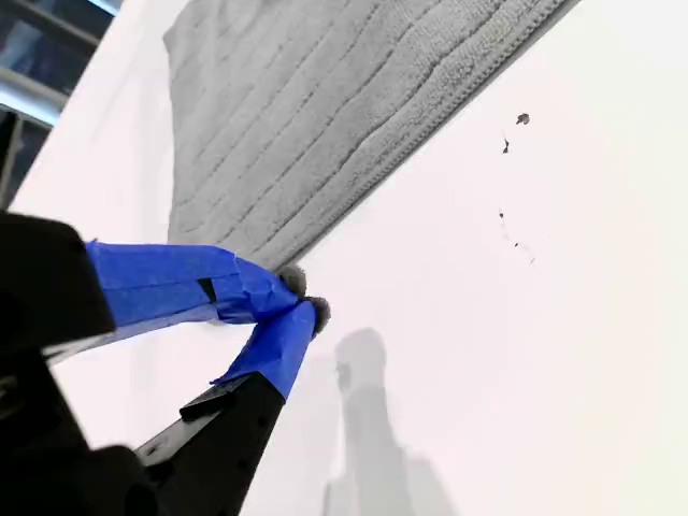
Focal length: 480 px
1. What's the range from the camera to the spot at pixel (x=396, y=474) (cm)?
That's 13.4 centimetres.
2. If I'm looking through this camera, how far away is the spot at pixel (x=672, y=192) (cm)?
The camera is 10.3 centimetres from the spot at pixel (x=672, y=192).
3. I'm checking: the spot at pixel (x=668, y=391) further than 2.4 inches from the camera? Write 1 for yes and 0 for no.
1
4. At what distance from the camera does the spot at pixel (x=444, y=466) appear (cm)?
12.4 centimetres or so.
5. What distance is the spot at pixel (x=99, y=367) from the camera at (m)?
Maybe 0.296 metres.
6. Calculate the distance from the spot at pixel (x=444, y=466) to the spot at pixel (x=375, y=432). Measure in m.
That's roughly 0.024 metres.
